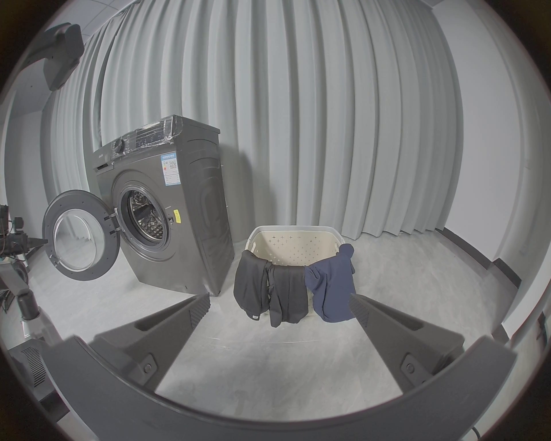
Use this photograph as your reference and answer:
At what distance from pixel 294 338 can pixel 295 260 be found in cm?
37.1

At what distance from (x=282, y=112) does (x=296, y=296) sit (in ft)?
3.27

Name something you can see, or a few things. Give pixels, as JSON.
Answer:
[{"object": "dark skirting board", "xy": [471, 250]}, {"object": "plain white wall", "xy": [488, 172]}]

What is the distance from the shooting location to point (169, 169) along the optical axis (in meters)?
0.43

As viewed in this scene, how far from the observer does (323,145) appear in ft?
3.05

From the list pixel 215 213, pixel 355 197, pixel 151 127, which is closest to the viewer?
pixel 151 127

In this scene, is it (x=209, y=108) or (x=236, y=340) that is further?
(x=209, y=108)

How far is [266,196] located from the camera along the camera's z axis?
108.7 centimetres

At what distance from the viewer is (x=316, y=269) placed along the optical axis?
45.8 centimetres

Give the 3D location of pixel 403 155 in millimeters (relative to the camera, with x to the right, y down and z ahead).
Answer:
(1021, -527, 921)

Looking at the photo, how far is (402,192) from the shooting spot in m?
1.03

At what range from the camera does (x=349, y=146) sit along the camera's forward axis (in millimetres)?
903

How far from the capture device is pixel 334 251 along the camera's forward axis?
64.0cm

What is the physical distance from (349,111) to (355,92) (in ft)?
0.59

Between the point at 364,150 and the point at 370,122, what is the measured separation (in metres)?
0.20

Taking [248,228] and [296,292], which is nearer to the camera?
[296,292]

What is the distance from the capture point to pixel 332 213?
1101 mm

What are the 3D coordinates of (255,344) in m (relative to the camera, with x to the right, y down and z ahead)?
(-0.082, 0.506, 0.499)
